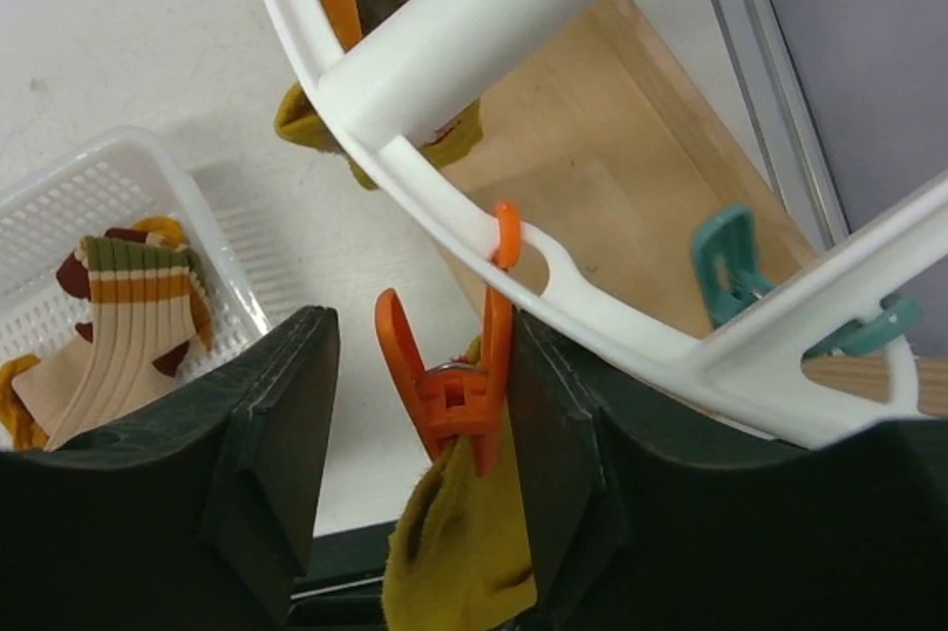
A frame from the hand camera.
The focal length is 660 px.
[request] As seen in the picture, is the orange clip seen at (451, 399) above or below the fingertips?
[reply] below
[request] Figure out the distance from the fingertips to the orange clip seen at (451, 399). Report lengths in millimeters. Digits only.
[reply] 21
